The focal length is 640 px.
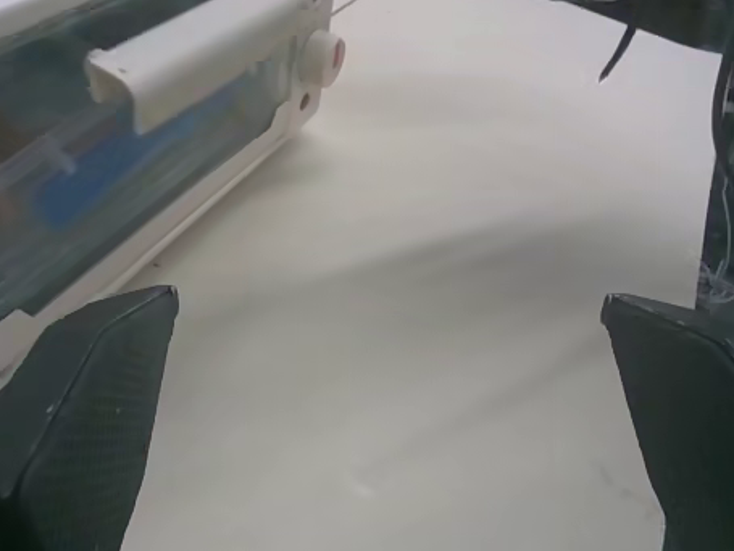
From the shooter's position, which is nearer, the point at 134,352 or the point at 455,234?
the point at 134,352

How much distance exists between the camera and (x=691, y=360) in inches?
3.07

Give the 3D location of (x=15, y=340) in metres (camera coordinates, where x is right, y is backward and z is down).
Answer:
(-0.145, -0.257, 0.027)

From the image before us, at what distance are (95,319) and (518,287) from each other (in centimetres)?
34.9

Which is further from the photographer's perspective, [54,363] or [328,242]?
[328,242]

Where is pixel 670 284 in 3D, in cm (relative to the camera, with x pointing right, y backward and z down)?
(20.0, -42.5, 0.6)

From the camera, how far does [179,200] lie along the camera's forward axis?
1.103ft

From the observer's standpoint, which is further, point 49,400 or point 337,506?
point 337,506

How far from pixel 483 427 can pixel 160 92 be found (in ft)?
0.739

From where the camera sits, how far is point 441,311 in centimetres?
38.1

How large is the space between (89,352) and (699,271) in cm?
45.0

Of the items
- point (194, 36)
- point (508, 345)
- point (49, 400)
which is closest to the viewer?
point (49, 400)

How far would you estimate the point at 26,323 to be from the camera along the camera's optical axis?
261mm

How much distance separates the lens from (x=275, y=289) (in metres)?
0.372

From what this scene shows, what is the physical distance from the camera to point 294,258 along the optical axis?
0.391 meters

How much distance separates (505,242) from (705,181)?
0.199 m

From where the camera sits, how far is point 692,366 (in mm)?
78

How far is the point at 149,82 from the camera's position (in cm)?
22.5

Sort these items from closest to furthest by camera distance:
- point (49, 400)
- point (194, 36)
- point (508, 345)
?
1. point (49, 400)
2. point (194, 36)
3. point (508, 345)

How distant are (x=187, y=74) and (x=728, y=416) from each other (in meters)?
0.221

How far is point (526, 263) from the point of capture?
1.368 feet

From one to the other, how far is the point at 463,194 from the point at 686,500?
0.384 m

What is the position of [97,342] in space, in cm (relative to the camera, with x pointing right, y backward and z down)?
(-3.1, -7.2, 0.8)
